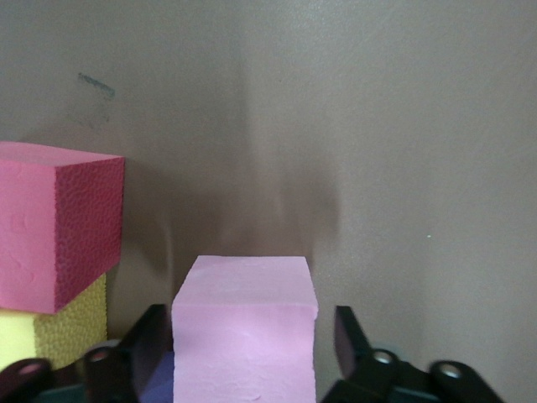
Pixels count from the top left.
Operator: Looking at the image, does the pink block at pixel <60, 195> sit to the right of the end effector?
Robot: Nope
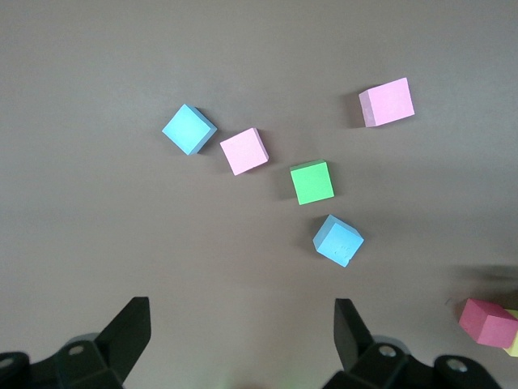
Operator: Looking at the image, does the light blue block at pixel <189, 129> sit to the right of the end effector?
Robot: Nope
